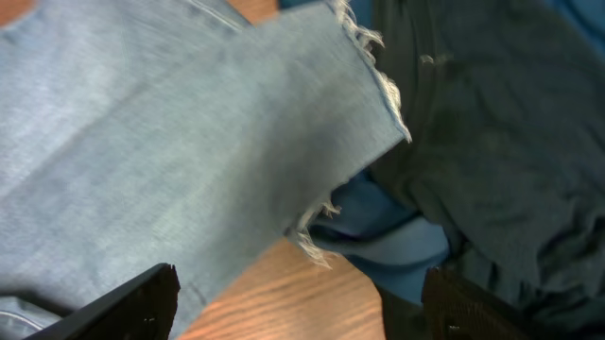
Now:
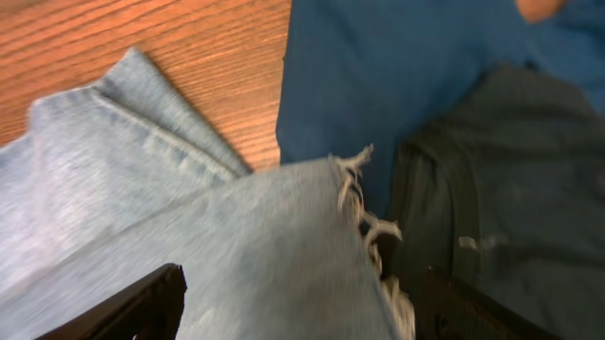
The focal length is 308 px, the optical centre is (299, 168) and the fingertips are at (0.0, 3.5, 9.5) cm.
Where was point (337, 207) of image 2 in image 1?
[336, 26]
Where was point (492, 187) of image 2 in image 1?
[442, 17]
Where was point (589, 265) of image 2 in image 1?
[505, 65]
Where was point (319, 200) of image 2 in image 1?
[321, 26]
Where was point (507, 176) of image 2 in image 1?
[452, 7]
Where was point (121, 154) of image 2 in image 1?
[143, 11]
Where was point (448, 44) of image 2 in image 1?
out of view
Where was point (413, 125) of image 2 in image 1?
out of view
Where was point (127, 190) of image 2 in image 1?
[152, 44]
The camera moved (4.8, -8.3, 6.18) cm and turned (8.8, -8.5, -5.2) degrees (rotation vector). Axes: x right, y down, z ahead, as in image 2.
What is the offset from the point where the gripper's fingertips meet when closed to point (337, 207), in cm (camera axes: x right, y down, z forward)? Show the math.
In image 1: (336, 26)
Lens distortion: small
With the camera's turn undone = (336, 26) rotated by (-8.8, 8.5, 5.2) degrees = (391, 82)
Shift in y = 82 - 207 = -125 px
Pixels from centre = 82 - 168 = -86 px
Depth = (focal length · move down - pixels from centre · move ahead) / shift = (308 · (-8.3) - (-86) · 6.18) / (-125) = (-2556.4 - (-531.48)) / (-125) = -2024.92 / (-125) = 16.2 cm
Right of the camera = (x - centre x) · depth / focal length = (337 - 299) · 16.2 / 308 = 2.0 cm
Down from the camera = (y - centre y) · depth / focal length = (207 - 168) · 16.2 / 308 = 2.1 cm
From the fingertips = (right, down, depth) - fingertips = (2.0, 2.1, 16.2) - (0.0, 3.5, 9.5) = (2.0, -1.4, 6.7) cm
Between the fingers? no
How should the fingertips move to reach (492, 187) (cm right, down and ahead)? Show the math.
In image 1: (442, 17)
Lens distortion: small
With the camera's turn undone = (442, 17) rotated by (-8.8, 8.5, 5.2) degrees = (503, 78)
Shift in y = 78 - 187 = -109 px
Pixels from centre = 78 - 168 = -90 px
Depth = (focal length · move down - pixels from centre · move ahead) / shift = (308 · (-8.3) - (-90) · 6.18) / (-109) = (-2556.4 - (-556.2)) / (-109) = -2000.2 / (-109) = 18.4 cm
Right of the camera = (x - centre x) · depth / focal length = (492 - 299) · 18.4 / 308 = 11.5 cm
Down from the camera = (y - centre y) · depth / focal length = (187 - 168) · 18.4 / 308 = 1.1 cm
From the fingertips = (right, down, depth) - fingertips = (11.5, 1.1, 18.4) - (0.0, 3.5, 9.5) = (11.5, -2.4, 8.9) cm
Between the fingers? no
